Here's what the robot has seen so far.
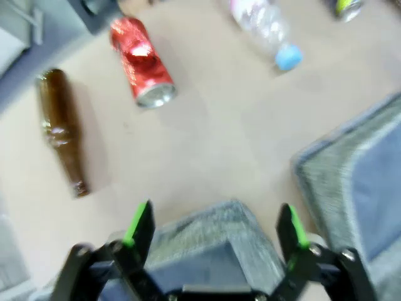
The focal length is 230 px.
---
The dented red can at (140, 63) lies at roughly 250 mm from the camera.
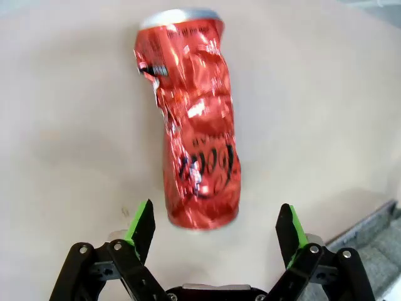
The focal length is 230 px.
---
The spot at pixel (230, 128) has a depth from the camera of 127 mm.
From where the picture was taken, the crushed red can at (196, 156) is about 124 mm away.
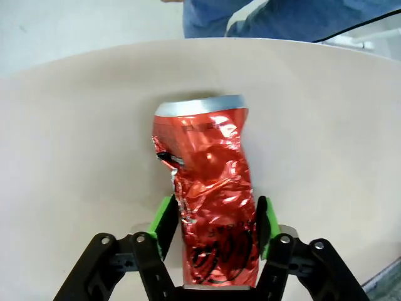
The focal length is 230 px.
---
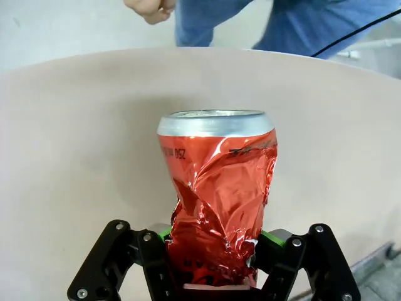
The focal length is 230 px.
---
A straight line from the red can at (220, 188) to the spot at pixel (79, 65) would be 142 mm long.
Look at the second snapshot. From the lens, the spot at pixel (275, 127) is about 188 mm away.
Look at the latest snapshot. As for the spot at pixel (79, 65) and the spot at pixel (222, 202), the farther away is the spot at pixel (79, 65).
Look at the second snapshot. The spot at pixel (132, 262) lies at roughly 85 mm from the camera.
